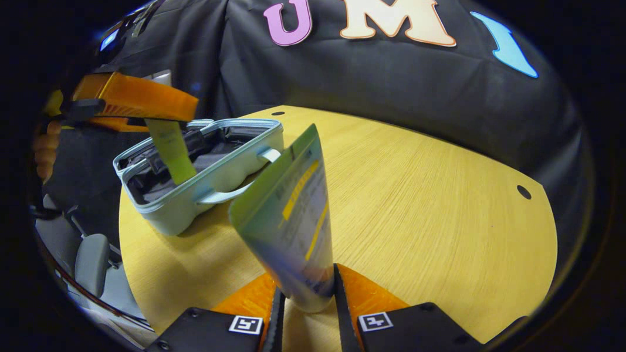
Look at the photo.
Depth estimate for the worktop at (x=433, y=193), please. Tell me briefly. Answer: Close to 26.7cm.
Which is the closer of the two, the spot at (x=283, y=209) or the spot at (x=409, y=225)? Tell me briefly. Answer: The spot at (x=283, y=209) is in front.
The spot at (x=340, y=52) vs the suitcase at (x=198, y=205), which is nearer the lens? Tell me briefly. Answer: The suitcase at (x=198, y=205) is nearer.
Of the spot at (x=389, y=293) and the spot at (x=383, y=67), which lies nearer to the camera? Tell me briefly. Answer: I'd say the spot at (x=389, y=293).
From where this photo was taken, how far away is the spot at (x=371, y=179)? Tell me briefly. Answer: Looks like 31.4cm.
